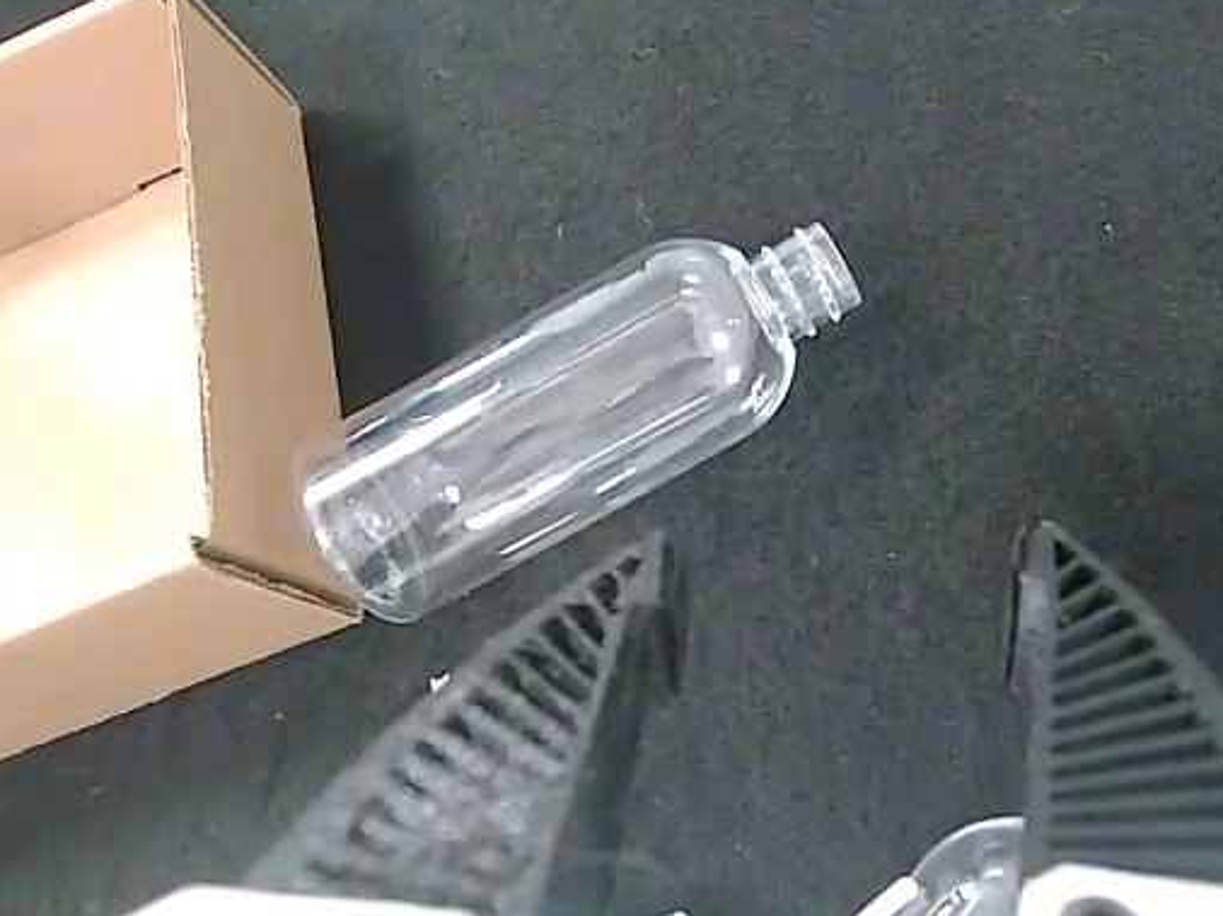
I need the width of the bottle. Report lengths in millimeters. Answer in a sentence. From the image, the width of the bottle is estimated at 40 mm.
